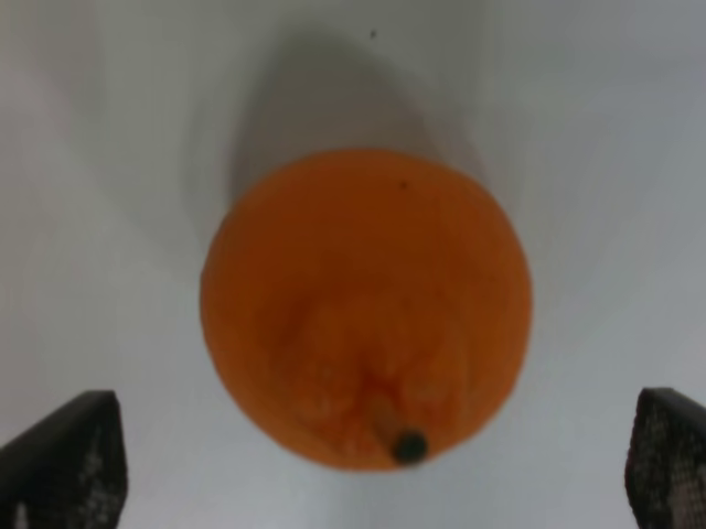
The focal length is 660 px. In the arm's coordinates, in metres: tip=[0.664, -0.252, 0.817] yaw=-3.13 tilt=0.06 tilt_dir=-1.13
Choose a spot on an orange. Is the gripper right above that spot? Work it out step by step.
Orange: pixel (363, 298)
Where the gripper would land: (375, 410)
Error right in the image ≈ -0.002 m
Error up in the image ≈ 0.017 m
Image right, in the arm's axes = (cos(yaw), sin(yaw)) = (cos(-3.13), sin(-3.13)) = (-1.000, -0.012)
Image up, in the arm's axes = (-sin(yaw), cos(yaw)) = (0.012, -1.000)
Move = error right × image right + error up × image up = -0.002 × (-1.000, -0.012) + 0.017 × (0.012, -1.000) = (0.002, -0.017) m
Goal = tip + move = (0.664, -0.252) + (0.002, -0.017) = (0.666, -0.269) m
Distance to move = √(0.002² + (-0.017)²) = 0.017 m
Lined up (within 0.02 m)? 0.017 < 0.02, so yes
